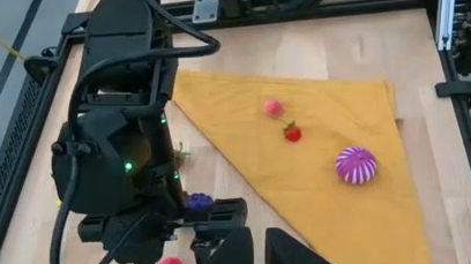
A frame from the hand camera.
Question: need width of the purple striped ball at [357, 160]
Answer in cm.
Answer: 5.4cm

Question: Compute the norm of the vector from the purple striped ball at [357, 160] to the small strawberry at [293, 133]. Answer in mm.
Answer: 113mm

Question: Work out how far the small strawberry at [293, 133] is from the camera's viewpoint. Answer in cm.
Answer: 58.8cm

